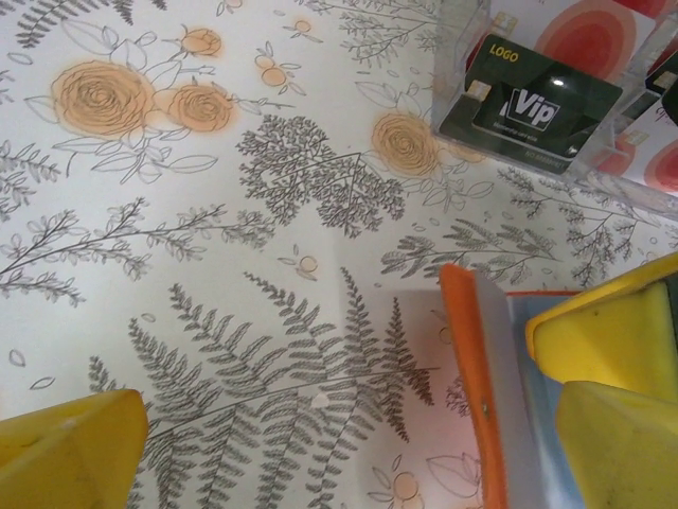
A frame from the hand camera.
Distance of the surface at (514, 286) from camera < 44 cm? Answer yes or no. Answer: Yes
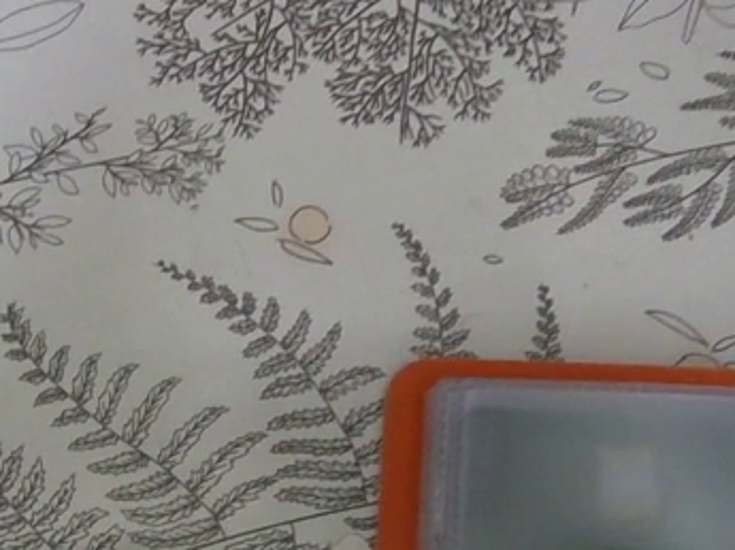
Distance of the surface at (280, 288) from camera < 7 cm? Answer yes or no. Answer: No
